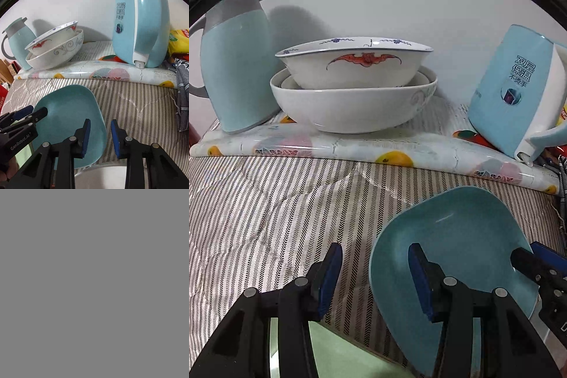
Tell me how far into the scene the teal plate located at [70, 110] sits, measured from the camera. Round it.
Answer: 16 cm
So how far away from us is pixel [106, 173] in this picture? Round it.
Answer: 6 cm
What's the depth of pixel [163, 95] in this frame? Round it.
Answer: 14 cm
